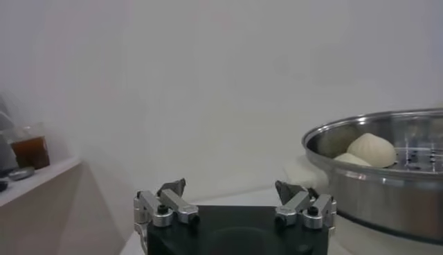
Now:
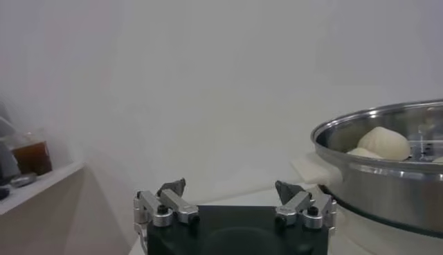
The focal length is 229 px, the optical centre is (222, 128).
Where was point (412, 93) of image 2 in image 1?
[403, 101]
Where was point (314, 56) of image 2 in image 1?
[310, 61]
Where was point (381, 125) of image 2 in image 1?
[369, 131]
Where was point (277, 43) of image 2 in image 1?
[275, 47]
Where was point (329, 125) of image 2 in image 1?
[320, 130]
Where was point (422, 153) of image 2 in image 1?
[407, 160]
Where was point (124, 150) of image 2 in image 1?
[121, 146]
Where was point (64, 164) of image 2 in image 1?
[62, 159]
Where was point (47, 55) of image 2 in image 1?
[48, 51]
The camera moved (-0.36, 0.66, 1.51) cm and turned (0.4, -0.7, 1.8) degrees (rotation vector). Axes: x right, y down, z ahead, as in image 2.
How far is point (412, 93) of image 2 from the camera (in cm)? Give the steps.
Match in image 1: (403, 101)
Lens distortion: small
Without the rotation = (403, 101) rotated by (-0.4, 0.7, -1.8) degrees = (407, 97)
Shift in x = 407 - 412 = -5 px, too small to triangulate
Depth ≈ 61.9 cm
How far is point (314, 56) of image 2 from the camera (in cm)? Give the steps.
Match in image 1: (310, 61)
Lens distortion: small
Without the rotation = (310, 61) rotated by (-0.4, 0.7, -1.8) degrees = (311, 60)
Shift in y = 60 - 56 = 4 px, too small to triangulate
Depth ≈ 60.8 cm
